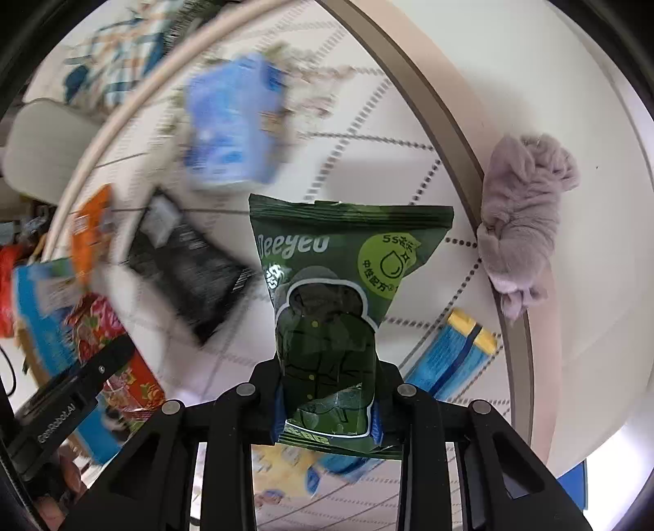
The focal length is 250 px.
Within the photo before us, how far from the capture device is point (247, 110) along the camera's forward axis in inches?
3.88

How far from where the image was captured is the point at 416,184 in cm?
11.4

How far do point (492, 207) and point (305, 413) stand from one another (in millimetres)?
125

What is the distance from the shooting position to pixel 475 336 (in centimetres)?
11.9

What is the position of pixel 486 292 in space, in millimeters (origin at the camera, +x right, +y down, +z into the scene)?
(86, 8, 115)

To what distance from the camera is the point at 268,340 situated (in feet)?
0.473

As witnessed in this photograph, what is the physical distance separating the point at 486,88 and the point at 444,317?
139mm

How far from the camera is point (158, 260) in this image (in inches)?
5.92

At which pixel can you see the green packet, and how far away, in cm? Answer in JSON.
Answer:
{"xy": [335, 294], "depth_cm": 7.7}

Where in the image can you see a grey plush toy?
(522, 216)

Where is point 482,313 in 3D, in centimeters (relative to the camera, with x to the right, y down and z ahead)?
(8.6, 2.0, 11.7)

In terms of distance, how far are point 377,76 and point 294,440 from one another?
18.6 centimetres

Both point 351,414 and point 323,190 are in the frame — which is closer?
point 351,414

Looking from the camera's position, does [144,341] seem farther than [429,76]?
Yes

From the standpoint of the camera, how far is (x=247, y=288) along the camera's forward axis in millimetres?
141

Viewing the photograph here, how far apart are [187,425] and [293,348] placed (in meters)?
0.045

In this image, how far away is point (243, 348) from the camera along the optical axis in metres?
0.149

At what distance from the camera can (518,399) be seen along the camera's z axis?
0.118 m

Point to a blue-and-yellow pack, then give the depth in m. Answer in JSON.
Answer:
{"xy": [454, 355], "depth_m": 0.123}

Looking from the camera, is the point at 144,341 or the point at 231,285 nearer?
the point at 231,285
